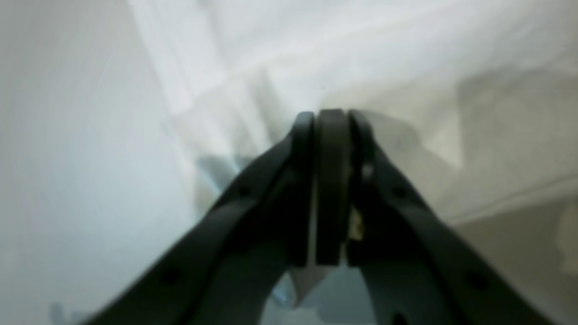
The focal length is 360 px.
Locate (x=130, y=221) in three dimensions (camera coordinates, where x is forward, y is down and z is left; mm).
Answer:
(150, 23, 62)

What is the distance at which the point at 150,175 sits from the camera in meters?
0.144

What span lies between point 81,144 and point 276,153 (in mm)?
86

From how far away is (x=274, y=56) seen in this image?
0.129 metres

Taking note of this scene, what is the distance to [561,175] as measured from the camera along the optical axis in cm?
11.9

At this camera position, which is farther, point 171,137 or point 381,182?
point 171,137

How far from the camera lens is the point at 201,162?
0.140 m

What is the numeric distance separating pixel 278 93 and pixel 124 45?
0.184 feet

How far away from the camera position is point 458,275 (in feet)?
0.198

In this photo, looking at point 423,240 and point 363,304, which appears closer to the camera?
point 423,240

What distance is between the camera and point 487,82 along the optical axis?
0.385 ft

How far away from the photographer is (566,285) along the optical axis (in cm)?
12.7

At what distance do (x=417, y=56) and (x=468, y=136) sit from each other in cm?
3.4

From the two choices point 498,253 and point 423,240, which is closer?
point 423,240

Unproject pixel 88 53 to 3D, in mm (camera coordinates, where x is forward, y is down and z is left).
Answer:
(136, -39, 70)

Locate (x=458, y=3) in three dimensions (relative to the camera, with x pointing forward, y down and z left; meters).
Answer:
(0.114, -0.054, -0.057)

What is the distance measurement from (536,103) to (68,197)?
0.178 meters

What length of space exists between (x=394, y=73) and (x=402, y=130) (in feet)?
0.068

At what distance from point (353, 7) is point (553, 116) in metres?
0.080

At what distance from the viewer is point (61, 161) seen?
0.147 m

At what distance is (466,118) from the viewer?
0.398 feet
